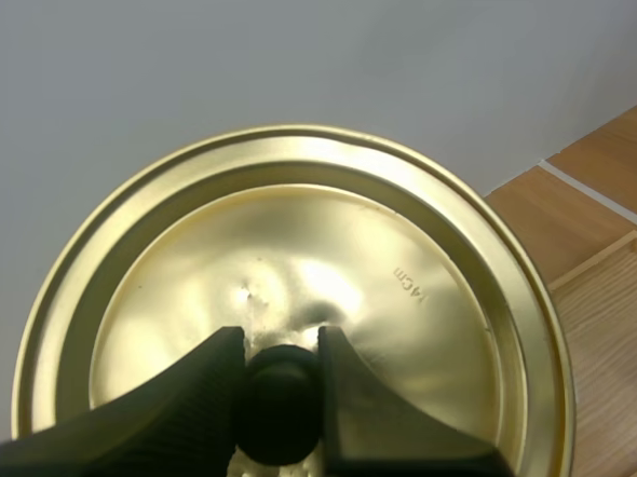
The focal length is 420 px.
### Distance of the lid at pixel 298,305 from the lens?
about 5.5 in

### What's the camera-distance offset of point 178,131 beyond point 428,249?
about 6.5 in

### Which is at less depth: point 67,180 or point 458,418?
point 458,418

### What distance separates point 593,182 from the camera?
about 20.1 in

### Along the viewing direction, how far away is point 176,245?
about 5.8 in

